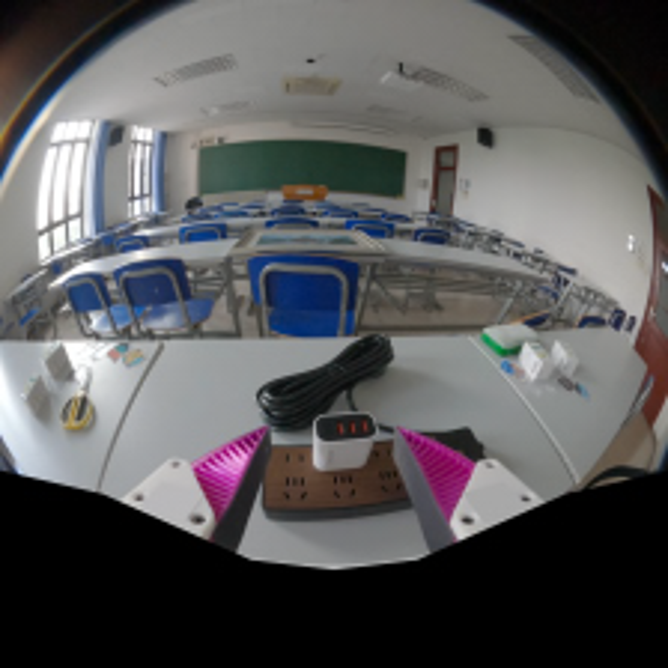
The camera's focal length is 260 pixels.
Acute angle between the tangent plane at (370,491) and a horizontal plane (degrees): 1
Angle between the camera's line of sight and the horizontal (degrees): 32
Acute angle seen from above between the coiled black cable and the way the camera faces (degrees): 46
